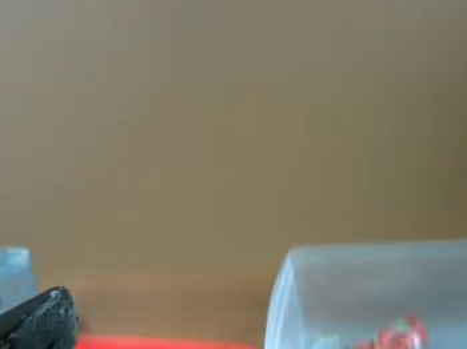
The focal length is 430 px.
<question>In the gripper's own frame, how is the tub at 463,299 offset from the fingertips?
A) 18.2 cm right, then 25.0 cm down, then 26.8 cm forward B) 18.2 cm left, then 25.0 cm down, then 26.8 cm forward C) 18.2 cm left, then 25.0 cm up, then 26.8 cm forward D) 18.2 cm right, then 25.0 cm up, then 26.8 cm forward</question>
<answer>A</answer>
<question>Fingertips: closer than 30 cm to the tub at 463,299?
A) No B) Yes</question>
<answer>A</answer>
